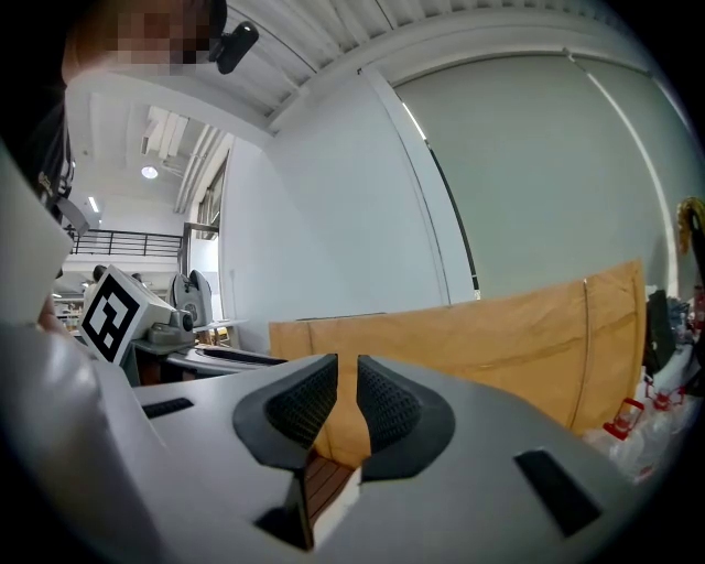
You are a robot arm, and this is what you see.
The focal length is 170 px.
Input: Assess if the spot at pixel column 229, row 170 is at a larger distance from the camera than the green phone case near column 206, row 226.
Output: No green phone case visible.
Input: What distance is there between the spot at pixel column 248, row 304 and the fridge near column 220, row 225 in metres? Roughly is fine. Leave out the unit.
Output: Can't see any fridge.
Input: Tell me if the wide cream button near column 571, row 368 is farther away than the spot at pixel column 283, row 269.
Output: Not visible.
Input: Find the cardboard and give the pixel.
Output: column 496, row 332
